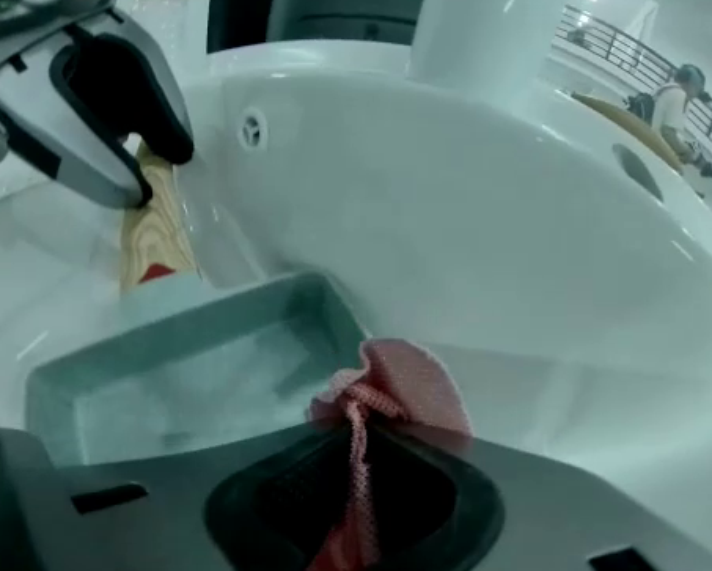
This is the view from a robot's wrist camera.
What distance is the wooden handle near (154, 239) from the camera at? -> 3.9 inches
What distance is the surface at (395, 362) from the camera at? -> 4.4 inches
What distance is the square grey pan near (164, 367) from the camera at? -> 4.0 inches
What distance is the surface at (192, 346) from the camera at? -> 4.3 inches
